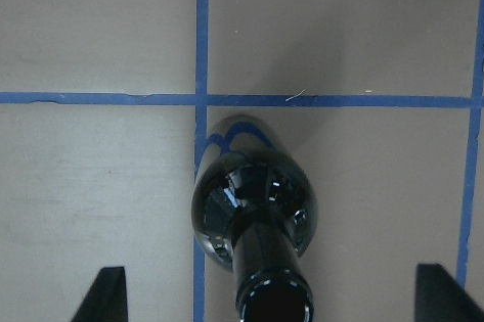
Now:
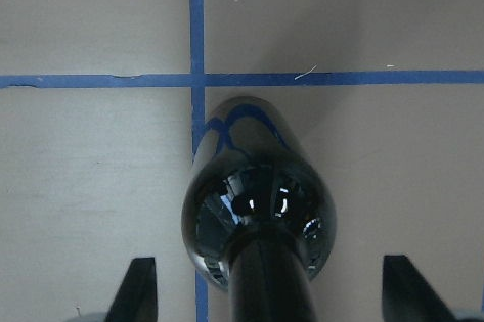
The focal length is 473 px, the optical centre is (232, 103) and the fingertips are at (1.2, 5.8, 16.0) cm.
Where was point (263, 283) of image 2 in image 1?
[258, 249]
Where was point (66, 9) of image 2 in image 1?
[88, 36]
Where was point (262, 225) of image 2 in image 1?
[258, 206]
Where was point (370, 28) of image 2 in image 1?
[352, 58]
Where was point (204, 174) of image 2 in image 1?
[209, 172]
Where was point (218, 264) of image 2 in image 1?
[223, 242]
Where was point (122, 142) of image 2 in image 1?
[132, 154]
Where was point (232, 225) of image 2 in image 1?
[233, 209]
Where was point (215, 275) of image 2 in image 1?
[220, 254]
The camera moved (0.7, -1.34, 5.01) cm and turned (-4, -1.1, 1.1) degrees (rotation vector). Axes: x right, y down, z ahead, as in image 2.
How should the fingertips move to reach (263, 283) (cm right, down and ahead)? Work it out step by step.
Same point in image 1: (258, 249)
Lens distortion: small
Corrected for the turn = (258, 249) rotated by (4, 1.1, -1.1) degrees = (269, 213)
Disparity in y = 213 − 283 = -70 px
Pixels from centre = 213 − 103 = 110 px
Depth = (focal length × move down − pixels from centre × move ahead) ÷ disparity = (473 × (-1.34) − 110 × 5.01) ÷ (-70) = (-633.82 − 551.1) ÷ (-70) = -1184.92 ÷ (-70) = 16.9 cm
Right of the camera = (x − centre x) × depth ÷ focal length = (263 − 232) × 16.9 ÷ 473 = 1.1 cm
Down from the camera = (y − centre y) × depth ÷ focal length = (283 − 103) × 16.9 ÷ 473 = 6.4 cm
Offset = (right, down, depth) − fingertips = (1.1, 6.4, 16.9) − (1.2, 5.8, 16.0) = (-0.1, 0.6, 0.9) cm
Between the fingers? maybe
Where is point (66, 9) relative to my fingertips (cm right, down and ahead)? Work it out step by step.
Same point in image 1: (88, 36)
Lens distortion: small
Corrected for the turn = (88, 36) rotated by (4, 1.1, -1.1) degrees = (95, 5)
Disparity in x = 95 − 66 = 29 px
Pixels from centre = 95 − 232 = -137 px
Depth = (focal length × move right − pixels from centre × move ahead) ÷ disparity = (473 × 0.7 − (-137) × 5.01) ÷ 29 = (331.1 − (-686.37)) ÷ 29 = 1017.47 ÷ 29 = 35.1 cm
Right of the camera = (x − centre x) × depth ÷ focal length = (66 − 232) × 35.1 ÷ 473 = -12.3 cm
Down from the camera = (y − centre y) × depth ÷ focal length = (9 − 103) × 35.1 ÷ 473 = -7.0 cm
Offset = (right, down, depth) − fingertips = (-12.3, -7.0, 35.1) − (1.2, 5.8, 16.0) = (-13.5, -12.8, 19.1) cm
Between the fingers? no
